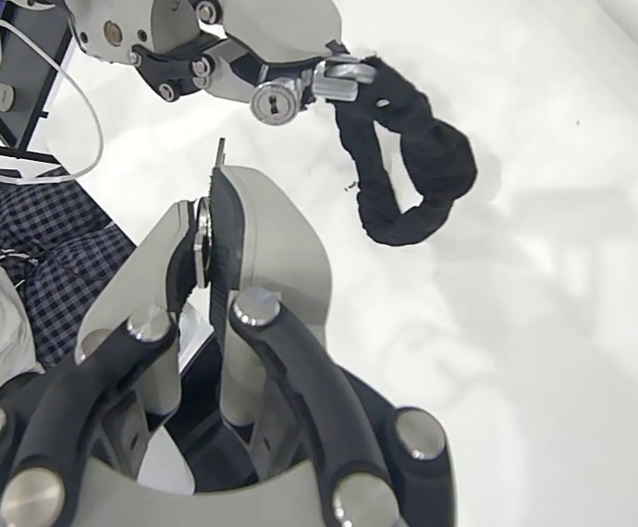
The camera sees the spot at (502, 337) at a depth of 0.38 metres.
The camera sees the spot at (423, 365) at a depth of 0.40 metres.
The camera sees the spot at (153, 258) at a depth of 0.10 metres.
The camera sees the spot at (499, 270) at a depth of 0.38 metres.
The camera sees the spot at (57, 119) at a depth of 0.58 metres.
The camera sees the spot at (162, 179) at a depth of 0.50 metres.
